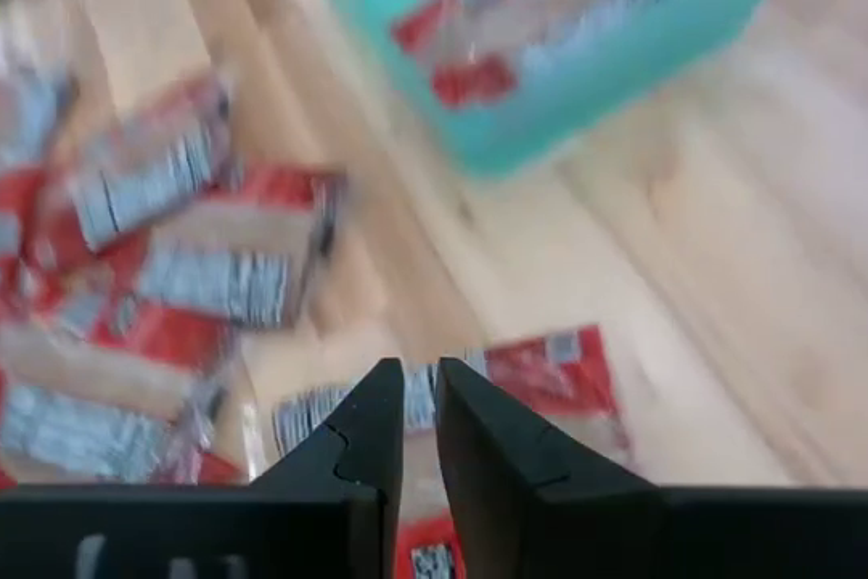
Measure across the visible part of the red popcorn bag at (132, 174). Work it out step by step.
Real span: about 16.3 cm
Edges: (30, 238), (226, 117)
Span in pixels = sqrt((226 - 30)^2 + (238 - 117)^2) = 230 px
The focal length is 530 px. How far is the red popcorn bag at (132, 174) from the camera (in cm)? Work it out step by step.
Depth = focal length * real span / span in pixels = 530 * 16.3 / 230 = 37.6 cm
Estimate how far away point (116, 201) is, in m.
0.355
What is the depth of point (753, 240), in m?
0.228
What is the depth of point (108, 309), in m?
0.299
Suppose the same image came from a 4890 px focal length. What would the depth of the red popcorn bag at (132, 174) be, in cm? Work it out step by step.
Depth = focal length * real span / span in pixels = 4890 * 16.3 / 230 = 346.6 cm
